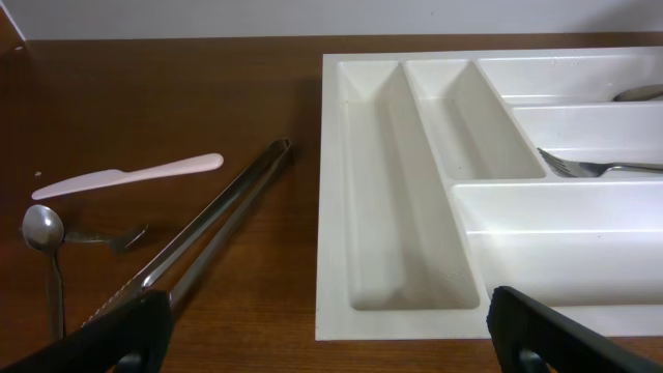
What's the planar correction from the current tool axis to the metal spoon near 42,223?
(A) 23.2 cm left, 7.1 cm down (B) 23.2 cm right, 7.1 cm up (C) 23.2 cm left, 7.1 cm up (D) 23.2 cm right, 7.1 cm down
A
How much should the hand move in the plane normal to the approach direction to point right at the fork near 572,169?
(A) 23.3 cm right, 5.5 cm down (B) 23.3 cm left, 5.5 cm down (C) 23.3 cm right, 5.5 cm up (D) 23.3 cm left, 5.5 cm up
A
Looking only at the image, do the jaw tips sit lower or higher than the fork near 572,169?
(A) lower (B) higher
A
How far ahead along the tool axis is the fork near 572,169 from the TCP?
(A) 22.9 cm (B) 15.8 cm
A
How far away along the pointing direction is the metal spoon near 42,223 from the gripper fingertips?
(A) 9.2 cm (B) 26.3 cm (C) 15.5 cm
C
